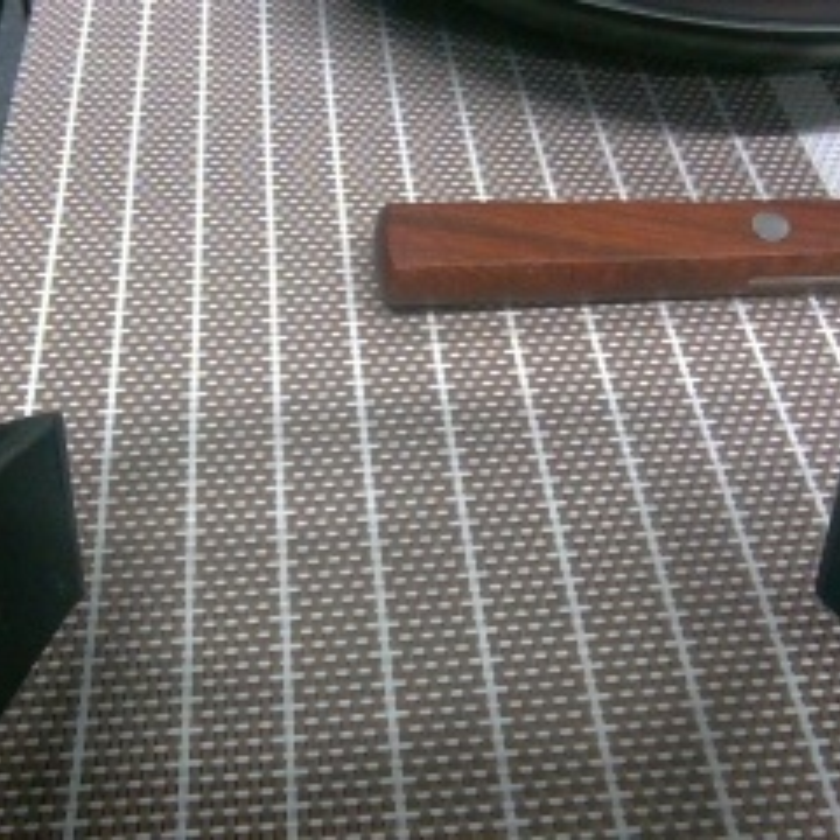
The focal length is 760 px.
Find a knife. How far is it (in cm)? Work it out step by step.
Pixel: (757, 250)
Endpoints: (746, 202), (748, 296)
Span in the image = √((748 - 746)² + (296 - 202)²) = 94 px
Physical span ≈ 1.5 cm
Distance = focal length × physical span / span in the image = 760 × 1.5 / 94 = 12.1 cm
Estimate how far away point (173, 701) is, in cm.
9.8
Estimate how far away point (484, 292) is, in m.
0.119
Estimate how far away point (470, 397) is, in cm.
11.8
